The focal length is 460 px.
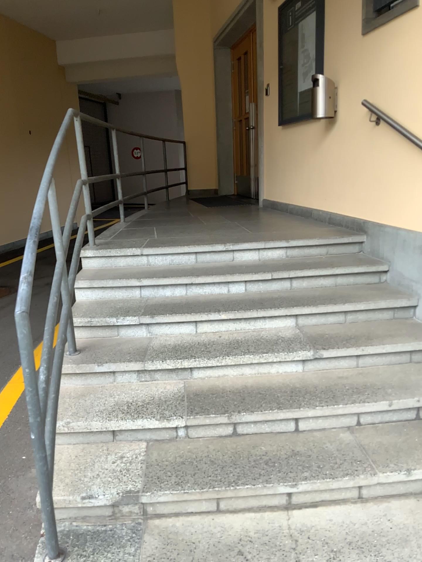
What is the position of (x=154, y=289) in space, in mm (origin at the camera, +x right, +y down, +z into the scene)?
(-365, 97, 3010)

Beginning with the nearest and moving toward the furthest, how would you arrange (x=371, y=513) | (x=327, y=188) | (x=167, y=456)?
(x=371, y=513), (x=167, y=456), (x=327, y=188)

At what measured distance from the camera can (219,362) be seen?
254cm

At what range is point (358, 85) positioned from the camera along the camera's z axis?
10.8 ft

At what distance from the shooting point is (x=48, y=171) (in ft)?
7.86

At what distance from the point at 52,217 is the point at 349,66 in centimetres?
243

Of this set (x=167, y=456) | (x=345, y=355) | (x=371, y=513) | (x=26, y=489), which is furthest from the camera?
(x=345, y=355)

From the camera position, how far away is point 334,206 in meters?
3.86

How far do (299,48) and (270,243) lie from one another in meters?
2.13

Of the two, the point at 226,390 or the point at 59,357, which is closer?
the point at 59,357

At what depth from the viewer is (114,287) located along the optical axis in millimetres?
3043

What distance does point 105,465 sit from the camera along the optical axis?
80.0 inches

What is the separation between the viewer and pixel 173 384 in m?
2.43

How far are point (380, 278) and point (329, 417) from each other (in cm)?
120

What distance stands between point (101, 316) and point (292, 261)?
53.1 inches

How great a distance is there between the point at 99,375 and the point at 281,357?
3.25ft

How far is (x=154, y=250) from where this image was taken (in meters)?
3.31

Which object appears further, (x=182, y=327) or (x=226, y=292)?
(x=226, y=292)

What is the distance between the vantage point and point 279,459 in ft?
6.68

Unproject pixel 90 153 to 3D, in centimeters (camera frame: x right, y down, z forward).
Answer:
(-86, -87, 332)

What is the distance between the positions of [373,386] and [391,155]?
1534 millimetres

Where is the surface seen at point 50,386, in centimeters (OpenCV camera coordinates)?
(-61, 43, 177)

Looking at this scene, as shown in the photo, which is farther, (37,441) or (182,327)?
(182,327)
